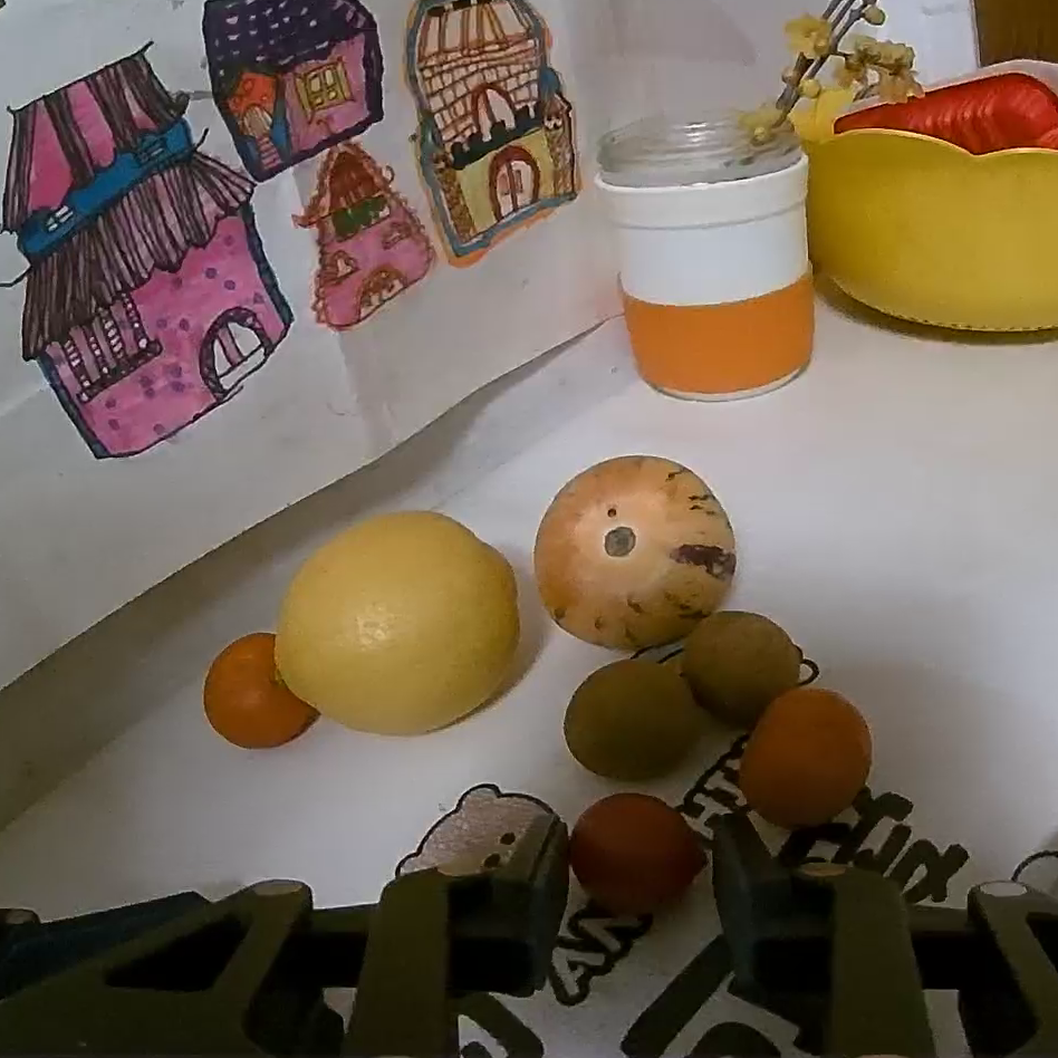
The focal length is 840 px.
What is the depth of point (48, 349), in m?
0.180
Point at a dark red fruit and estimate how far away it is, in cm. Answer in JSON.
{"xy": [636, 854], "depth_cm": 15.7}
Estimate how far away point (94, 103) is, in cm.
15.5
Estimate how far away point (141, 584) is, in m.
0.220
